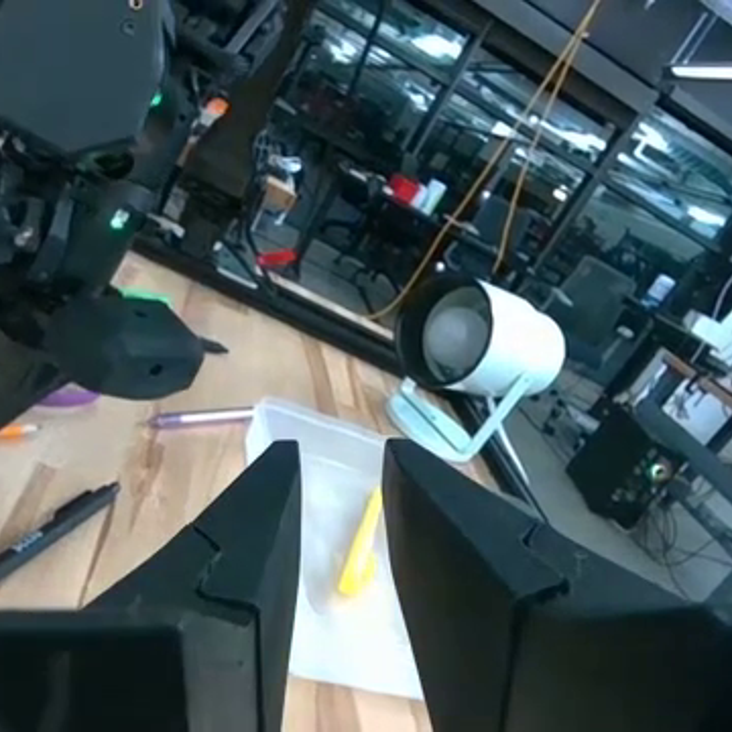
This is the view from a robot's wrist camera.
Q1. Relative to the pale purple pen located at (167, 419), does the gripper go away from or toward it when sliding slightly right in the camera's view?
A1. away from

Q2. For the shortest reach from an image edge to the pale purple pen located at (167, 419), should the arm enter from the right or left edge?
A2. left

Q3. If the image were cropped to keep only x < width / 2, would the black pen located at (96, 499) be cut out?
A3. no

